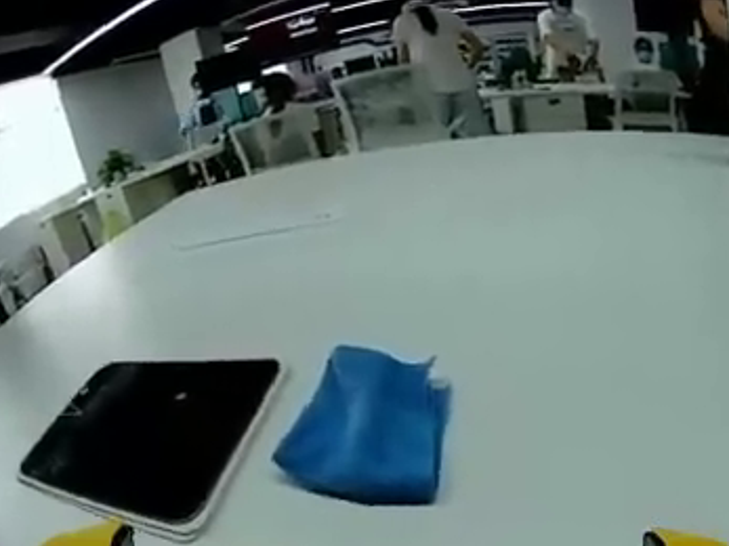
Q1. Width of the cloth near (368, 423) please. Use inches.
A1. 3.5 in

